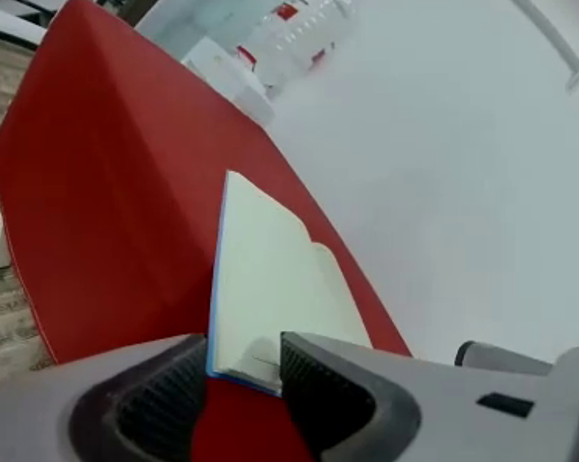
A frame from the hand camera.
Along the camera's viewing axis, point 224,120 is 15.9 in out.
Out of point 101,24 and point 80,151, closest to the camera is point 80,151.
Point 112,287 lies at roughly 5.3 in from the camera.
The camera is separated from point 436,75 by 30.1 in.
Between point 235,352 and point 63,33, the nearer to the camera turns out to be point 235,352.
